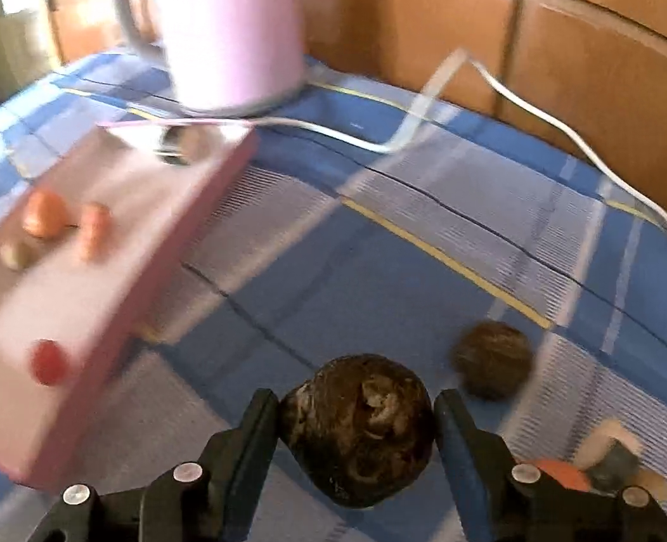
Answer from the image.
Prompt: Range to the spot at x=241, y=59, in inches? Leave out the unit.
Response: 12.8

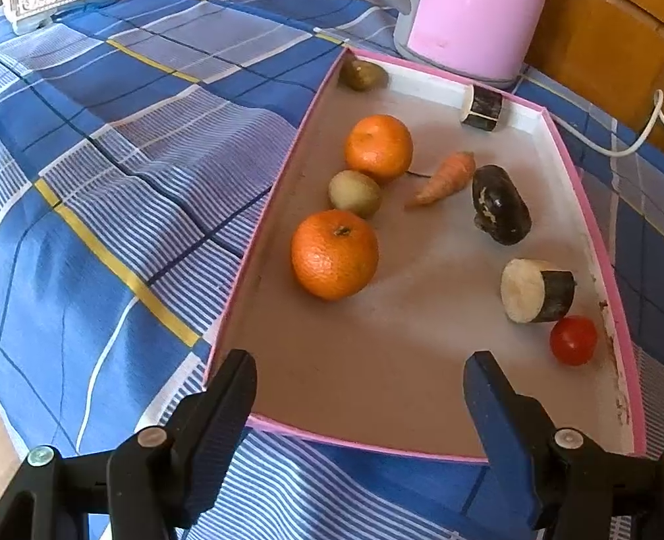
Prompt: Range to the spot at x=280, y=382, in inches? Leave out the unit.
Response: 6.3

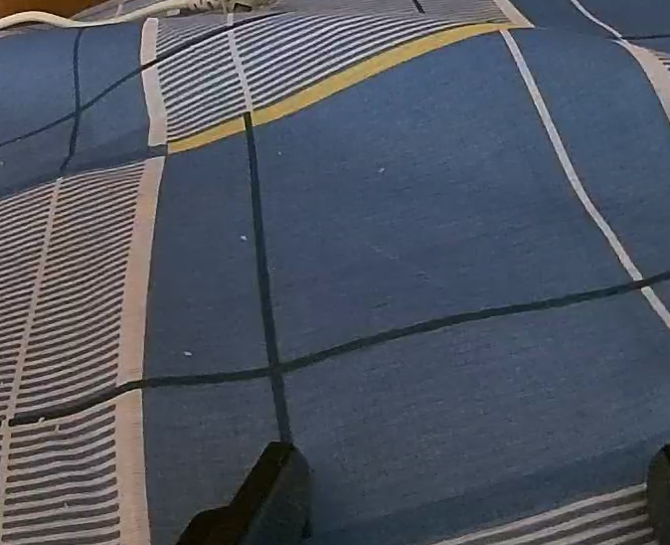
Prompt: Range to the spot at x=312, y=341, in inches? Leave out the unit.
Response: 5.8

